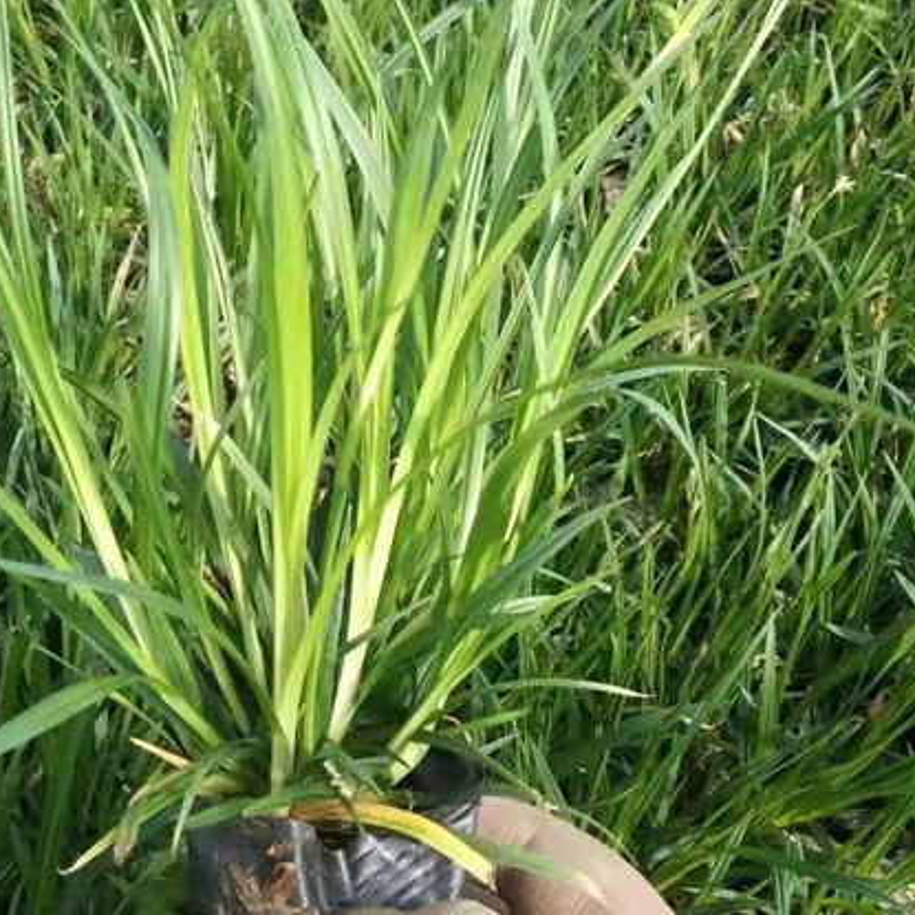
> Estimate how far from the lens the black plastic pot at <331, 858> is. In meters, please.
0.670 m
